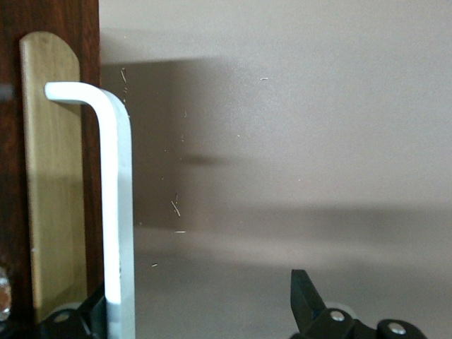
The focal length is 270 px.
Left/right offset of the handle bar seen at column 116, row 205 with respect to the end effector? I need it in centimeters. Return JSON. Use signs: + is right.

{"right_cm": -3.5}

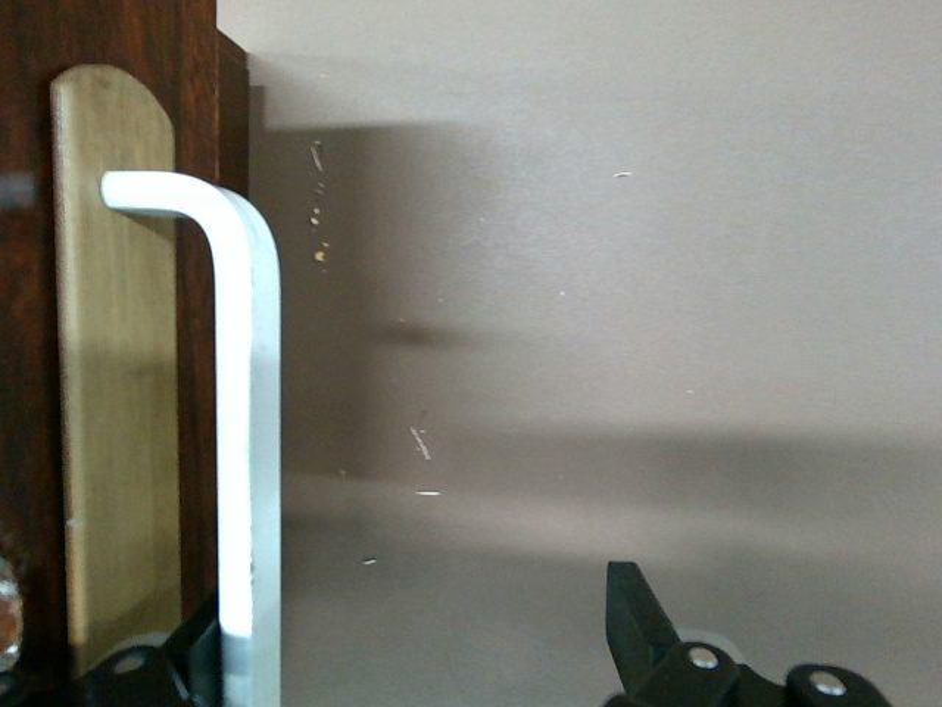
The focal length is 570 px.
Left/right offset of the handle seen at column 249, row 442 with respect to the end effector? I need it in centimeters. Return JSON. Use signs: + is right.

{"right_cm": -3.4}

